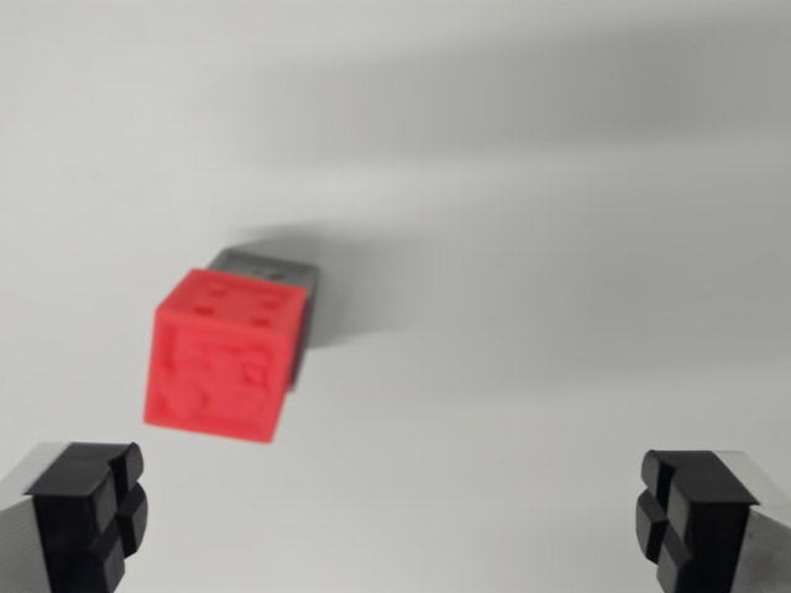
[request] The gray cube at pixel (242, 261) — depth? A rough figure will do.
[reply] 34 centimeters
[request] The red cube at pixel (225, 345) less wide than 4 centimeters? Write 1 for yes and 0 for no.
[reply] 0
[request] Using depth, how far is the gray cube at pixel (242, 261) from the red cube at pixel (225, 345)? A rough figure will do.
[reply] 10 centimeters
